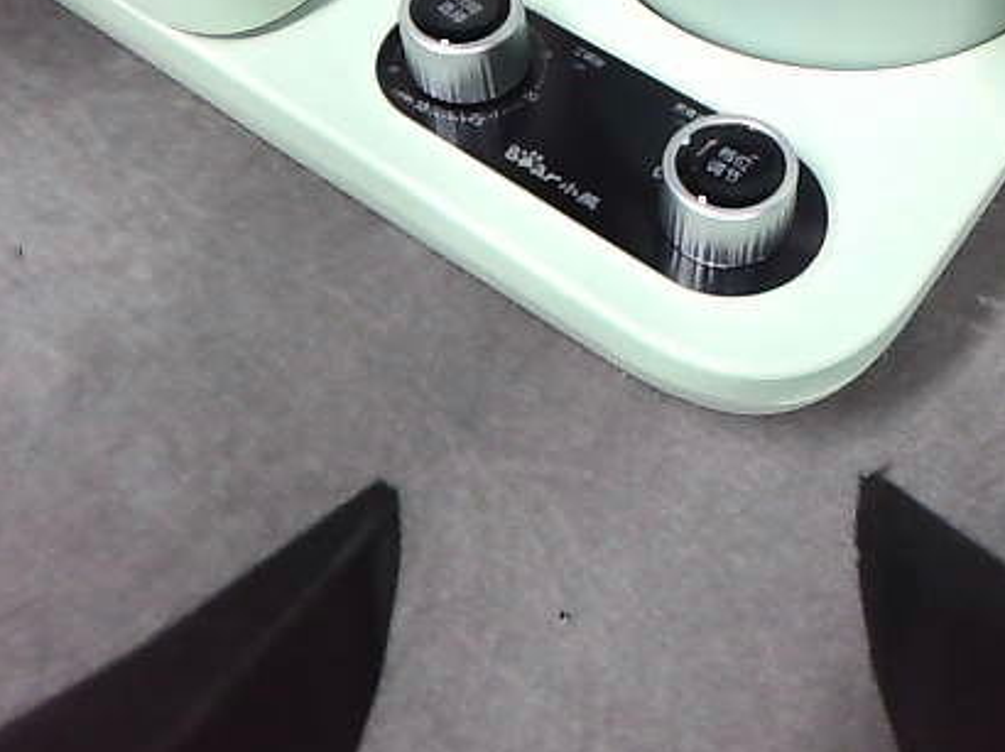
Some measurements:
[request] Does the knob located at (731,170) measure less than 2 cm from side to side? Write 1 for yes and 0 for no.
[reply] 0
